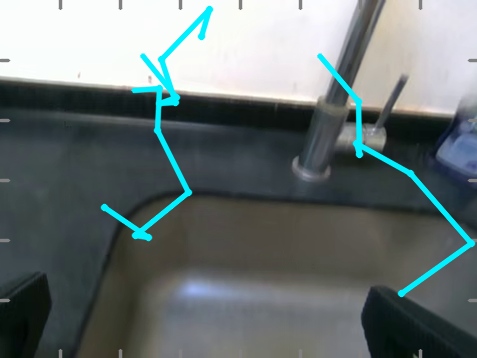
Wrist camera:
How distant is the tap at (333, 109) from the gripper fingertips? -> 31.2 cm
